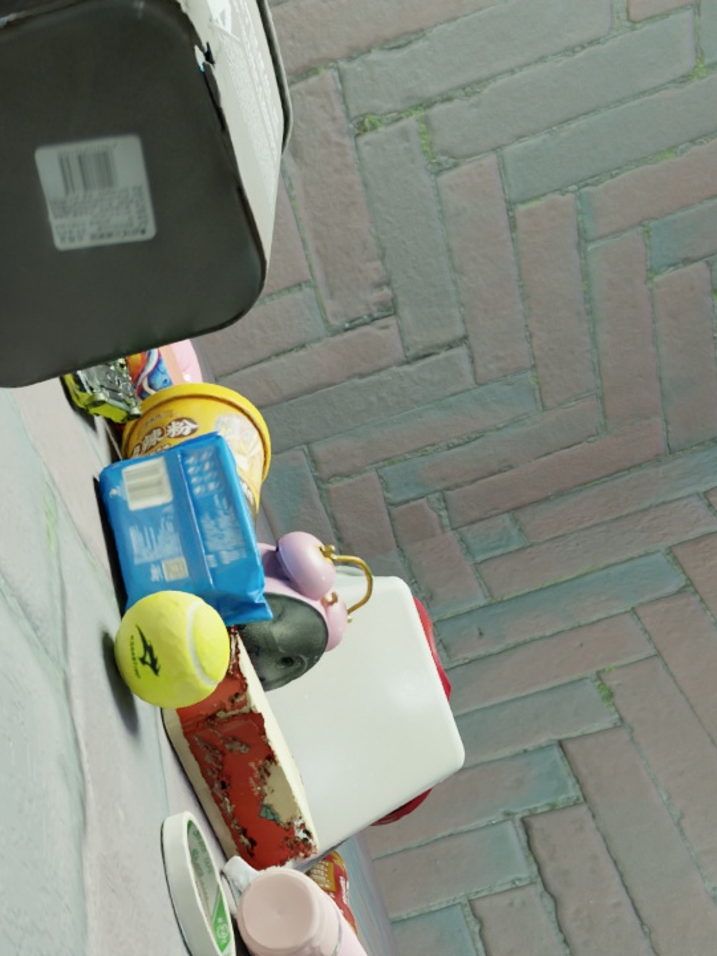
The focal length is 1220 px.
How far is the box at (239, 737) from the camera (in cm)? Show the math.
Edge pixels: (231, 640), (318, 852)
Physical size ≈ 15.7 cm
Size in the image = √((318 - 231)² + (852 - 640)²) = 229 px
Depth = focal length × physical size / size in the image = 1220 × 15.7 / 229 = 83.6 cm
